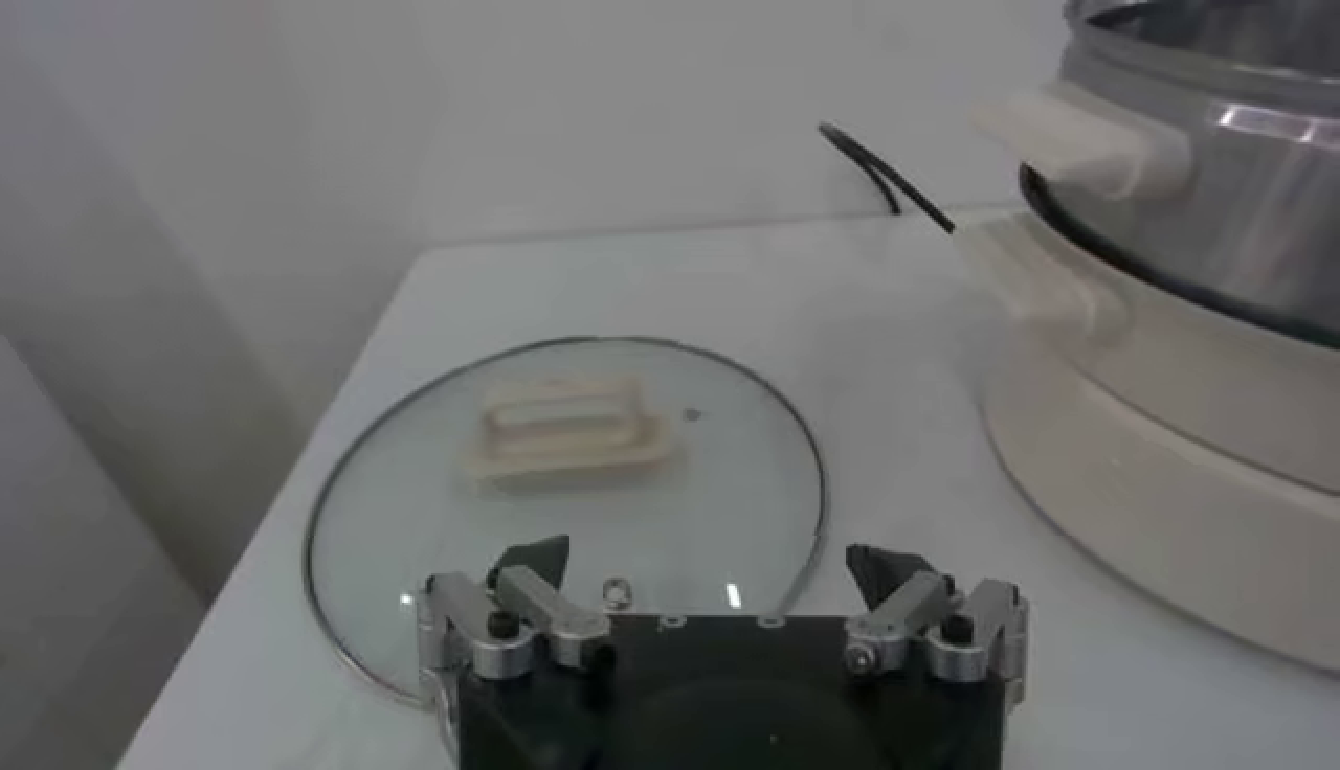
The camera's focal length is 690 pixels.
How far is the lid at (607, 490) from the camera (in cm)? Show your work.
Actual span ≈ 28.4 cm
Opposite edges: (305, 564), (813, 440)
Span in pixels = √((813 − 305)² + (564 − 440)²) = 523 px
Distance = focal length × actual span / span in pixels = 690 × 28.4 / 523 = 37.5 cm
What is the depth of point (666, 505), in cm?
36.9
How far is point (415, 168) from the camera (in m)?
0.604
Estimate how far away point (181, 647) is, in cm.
68.9
